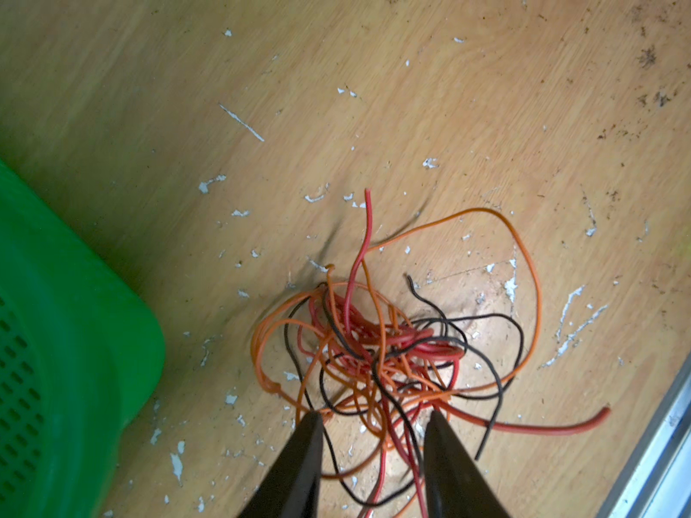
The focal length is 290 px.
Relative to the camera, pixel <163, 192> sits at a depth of 6.8in.
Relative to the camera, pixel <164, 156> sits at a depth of 6.8in.
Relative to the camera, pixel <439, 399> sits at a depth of 6.5in.
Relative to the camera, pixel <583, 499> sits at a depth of 6.6in.
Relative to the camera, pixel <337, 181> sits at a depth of 6.8in.
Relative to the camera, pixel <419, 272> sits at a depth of 6.7in.
